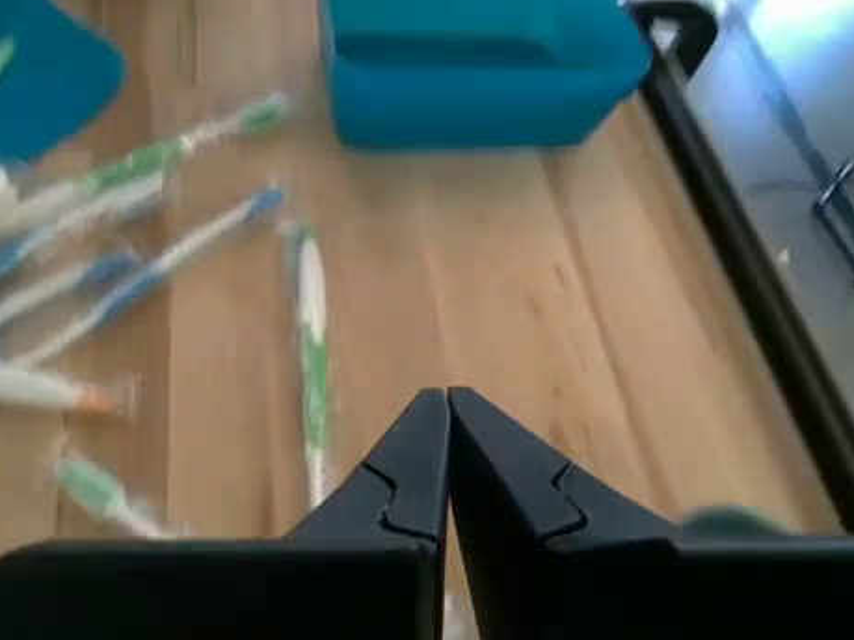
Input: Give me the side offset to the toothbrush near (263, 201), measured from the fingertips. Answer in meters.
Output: left by 0.083m
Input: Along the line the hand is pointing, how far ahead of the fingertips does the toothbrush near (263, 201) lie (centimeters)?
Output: 22.3cm
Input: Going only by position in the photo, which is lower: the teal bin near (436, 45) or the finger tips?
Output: the finger tips
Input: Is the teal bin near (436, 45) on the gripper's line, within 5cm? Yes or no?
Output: no
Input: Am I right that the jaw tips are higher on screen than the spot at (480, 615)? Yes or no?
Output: yes
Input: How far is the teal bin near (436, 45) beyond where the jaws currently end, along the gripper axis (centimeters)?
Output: 36.6cm
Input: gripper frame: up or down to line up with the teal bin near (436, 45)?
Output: up
